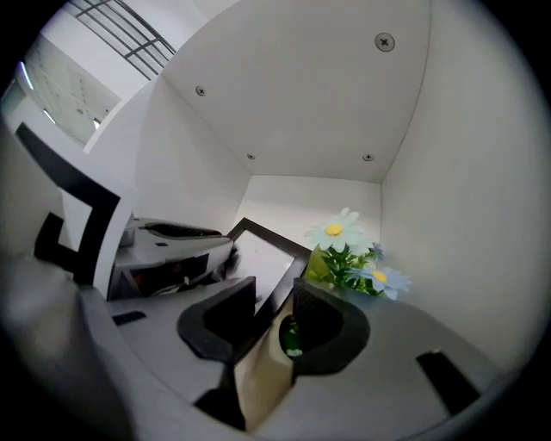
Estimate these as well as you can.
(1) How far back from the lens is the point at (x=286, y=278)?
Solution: around 4.8 in
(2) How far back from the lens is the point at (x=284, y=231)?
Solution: around 8.2 in
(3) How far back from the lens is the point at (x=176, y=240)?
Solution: around 3.3 in
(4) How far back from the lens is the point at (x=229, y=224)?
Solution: around 9.7 in
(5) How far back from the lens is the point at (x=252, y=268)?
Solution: around 5.5 in
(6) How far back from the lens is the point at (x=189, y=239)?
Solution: around 3.9 in
